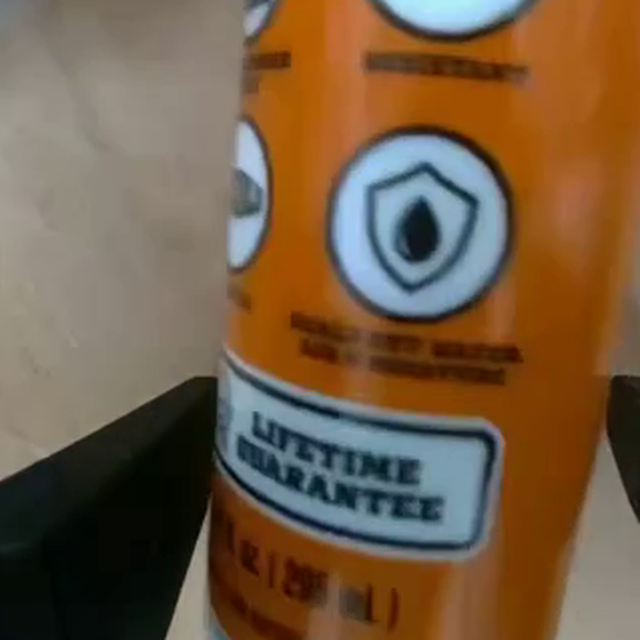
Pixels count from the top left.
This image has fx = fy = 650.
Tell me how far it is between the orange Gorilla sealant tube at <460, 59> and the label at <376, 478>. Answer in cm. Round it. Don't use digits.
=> four centimetres
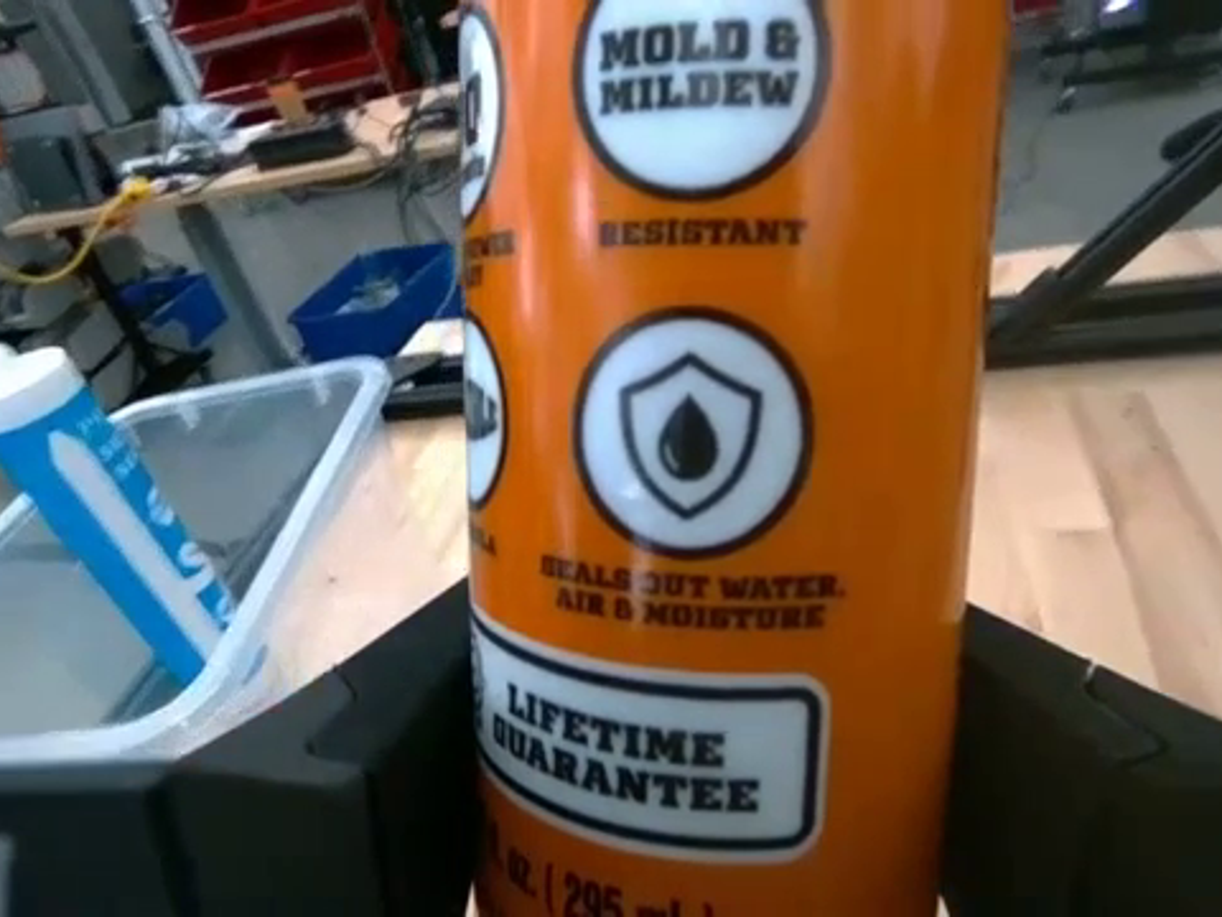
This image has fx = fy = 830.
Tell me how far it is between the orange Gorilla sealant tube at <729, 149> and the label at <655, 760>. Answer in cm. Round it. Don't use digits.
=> five centimetres
